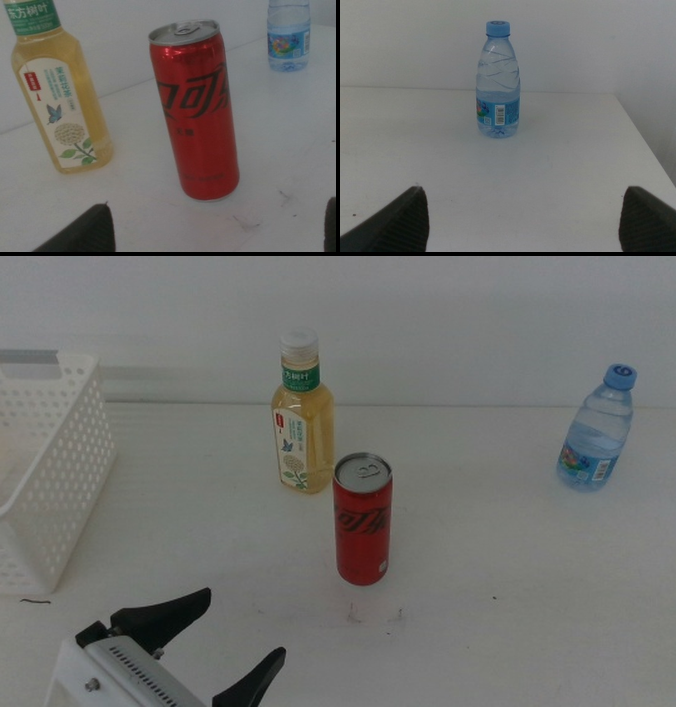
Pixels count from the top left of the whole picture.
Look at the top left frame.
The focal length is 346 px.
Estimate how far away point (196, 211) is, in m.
0.306
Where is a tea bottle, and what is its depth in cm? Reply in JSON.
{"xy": [58, 91], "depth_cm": 32.3}
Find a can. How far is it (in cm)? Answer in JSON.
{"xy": [194, 111], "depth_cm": 25.5}
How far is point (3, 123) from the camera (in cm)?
49.0
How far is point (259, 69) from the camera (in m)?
0.571
